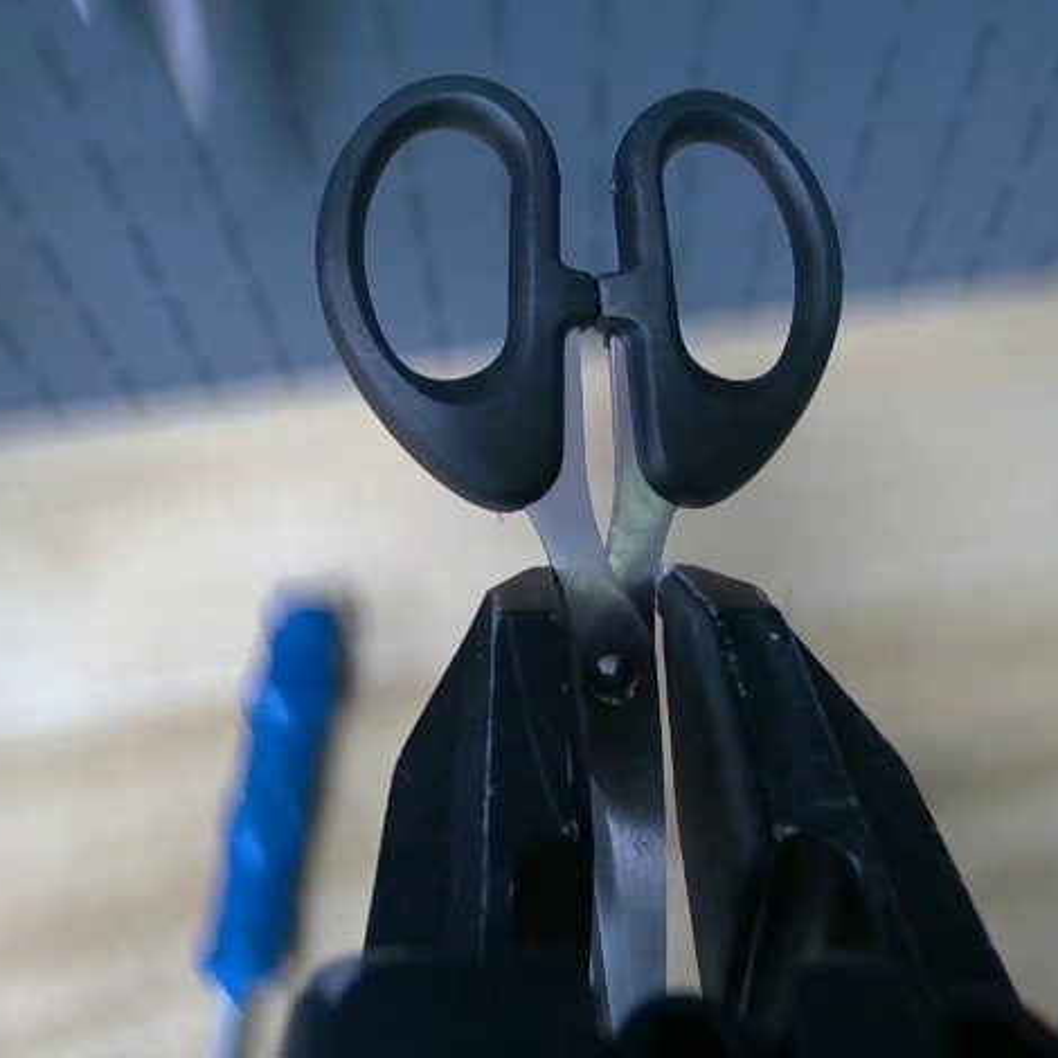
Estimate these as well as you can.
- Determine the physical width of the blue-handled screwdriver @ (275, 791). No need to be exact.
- The blue-handled screwdriver @ (275, 791) has a width of 2 cm.
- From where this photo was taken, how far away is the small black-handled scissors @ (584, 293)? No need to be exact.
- The distance from the camera to the small black-handled scissors @ (584, 293) is 9 cm.
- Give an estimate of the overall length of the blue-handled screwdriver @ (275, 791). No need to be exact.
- A ruler laid along the blue-handled screwdriver @ (275, 791) would read about 9 cm.
